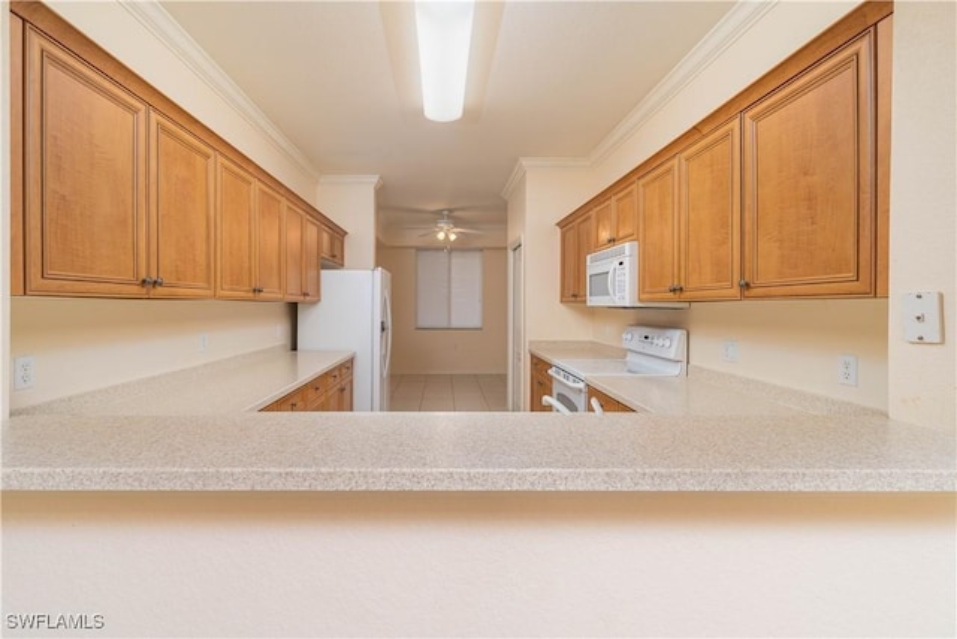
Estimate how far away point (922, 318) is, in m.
0.99
